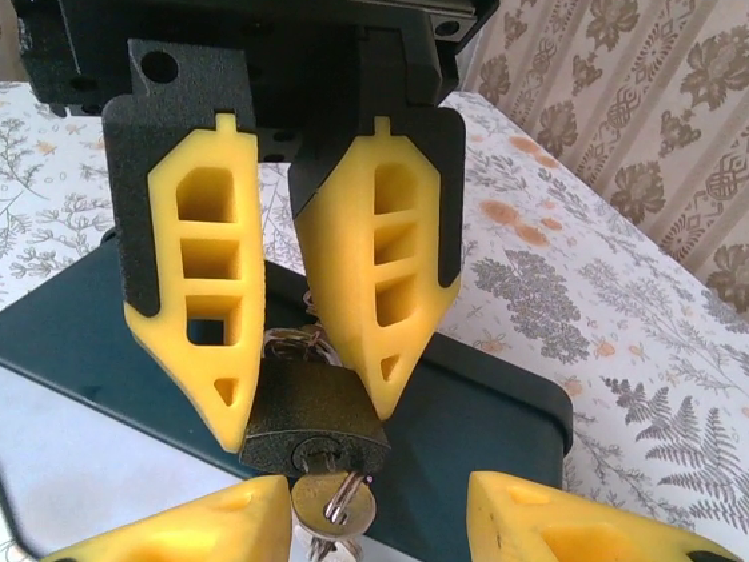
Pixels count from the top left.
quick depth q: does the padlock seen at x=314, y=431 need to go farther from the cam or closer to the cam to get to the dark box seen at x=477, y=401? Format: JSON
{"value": "farther"}
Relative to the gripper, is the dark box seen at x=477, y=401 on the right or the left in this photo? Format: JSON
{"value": "right"}
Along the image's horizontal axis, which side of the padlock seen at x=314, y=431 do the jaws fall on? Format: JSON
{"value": "right"}
